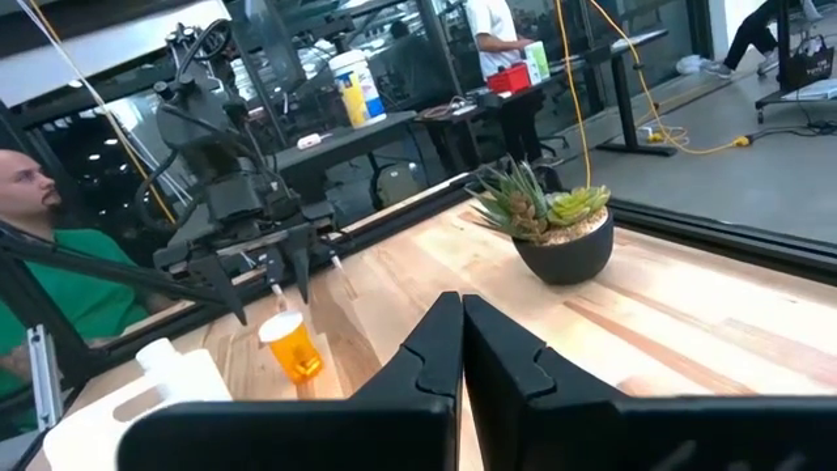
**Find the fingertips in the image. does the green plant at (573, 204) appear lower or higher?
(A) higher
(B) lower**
A

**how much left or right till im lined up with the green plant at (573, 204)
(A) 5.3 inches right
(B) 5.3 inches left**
A

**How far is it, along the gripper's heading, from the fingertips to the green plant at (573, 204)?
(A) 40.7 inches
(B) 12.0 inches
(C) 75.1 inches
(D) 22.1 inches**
B

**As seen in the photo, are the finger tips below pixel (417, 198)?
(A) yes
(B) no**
A

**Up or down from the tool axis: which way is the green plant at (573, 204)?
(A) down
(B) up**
A

